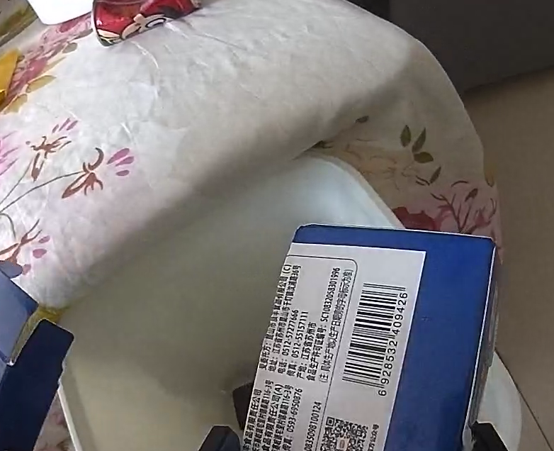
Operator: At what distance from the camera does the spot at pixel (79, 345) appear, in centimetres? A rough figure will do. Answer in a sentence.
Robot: From the lens, the spot at pixel (79, 345) is about 26 centimetres away.
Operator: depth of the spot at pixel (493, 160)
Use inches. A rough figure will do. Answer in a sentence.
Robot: The distance between the lens and the spot at pixel (493, 160) is 21 inches.
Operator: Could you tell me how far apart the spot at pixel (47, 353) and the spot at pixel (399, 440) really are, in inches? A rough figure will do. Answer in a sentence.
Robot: The estimated distance from the spot at pixel (399, 440) to the spot at pixel (47, 353) is 5 inches.
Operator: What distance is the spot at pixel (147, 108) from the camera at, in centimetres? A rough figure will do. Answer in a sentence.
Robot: Looking through the camera, the spot at pixel (147, 108) is about 27 centimetres away.
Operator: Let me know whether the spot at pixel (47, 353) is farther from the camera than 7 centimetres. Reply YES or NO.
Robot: YES.
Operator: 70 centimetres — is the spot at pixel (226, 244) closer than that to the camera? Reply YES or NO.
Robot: YES.
